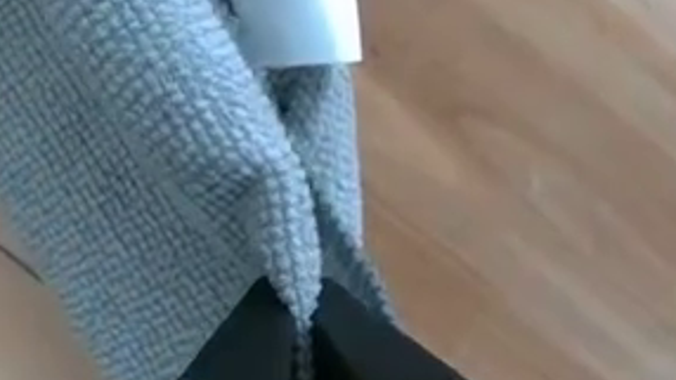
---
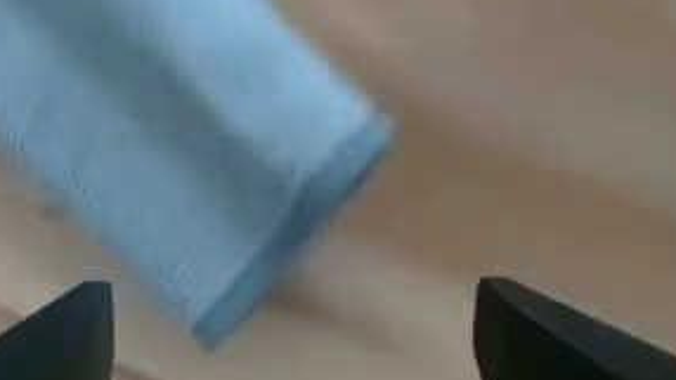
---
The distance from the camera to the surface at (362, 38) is six inches.
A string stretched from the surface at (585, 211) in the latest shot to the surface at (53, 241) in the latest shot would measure five inches.
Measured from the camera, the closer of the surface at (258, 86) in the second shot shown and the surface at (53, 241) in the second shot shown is the surface at (258, 86) in the second shot shown.
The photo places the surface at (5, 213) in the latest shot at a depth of seven inches.
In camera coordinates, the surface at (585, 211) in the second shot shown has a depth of six inches.
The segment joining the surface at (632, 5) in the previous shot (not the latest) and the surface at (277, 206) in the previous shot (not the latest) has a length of three inches.
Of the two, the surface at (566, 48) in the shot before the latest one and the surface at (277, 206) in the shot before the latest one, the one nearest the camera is the surface at (277, 206) in the shot before the latest one.
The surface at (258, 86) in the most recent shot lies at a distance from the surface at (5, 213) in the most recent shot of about four inches.
